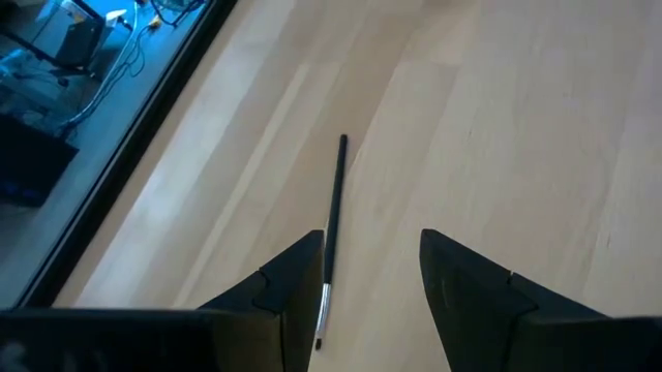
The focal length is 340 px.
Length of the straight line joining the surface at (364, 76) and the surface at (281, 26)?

0.5 feet

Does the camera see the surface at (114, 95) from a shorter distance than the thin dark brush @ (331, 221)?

no

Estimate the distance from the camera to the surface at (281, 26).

1.1 feet

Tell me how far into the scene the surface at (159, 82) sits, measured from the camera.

1.2 feet

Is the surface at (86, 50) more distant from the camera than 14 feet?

no

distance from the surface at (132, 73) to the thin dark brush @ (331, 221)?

10.3 feet

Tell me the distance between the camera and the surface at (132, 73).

8.9 feet

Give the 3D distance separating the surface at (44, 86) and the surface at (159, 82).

11.8 feet

